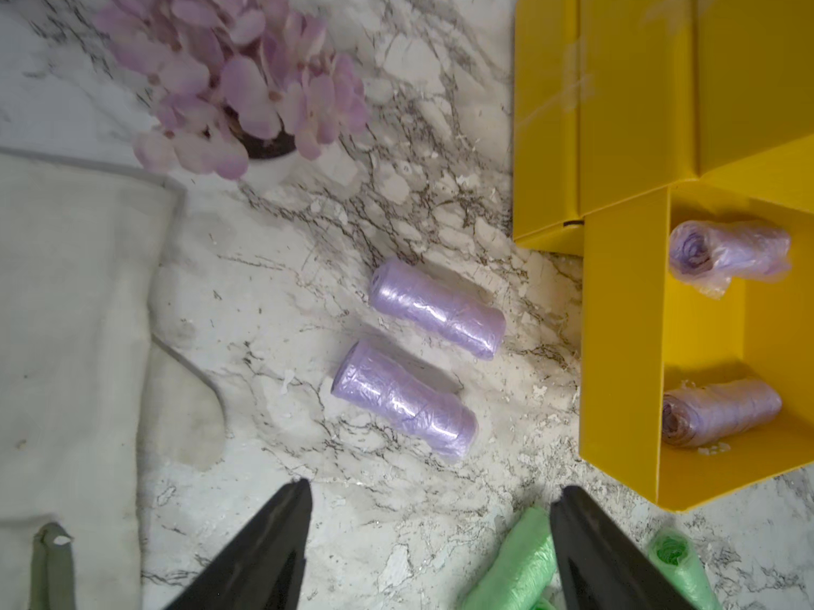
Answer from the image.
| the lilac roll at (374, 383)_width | 3 cm. |
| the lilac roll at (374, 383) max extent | 10 cm. |
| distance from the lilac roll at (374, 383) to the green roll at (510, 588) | 17 cm. |
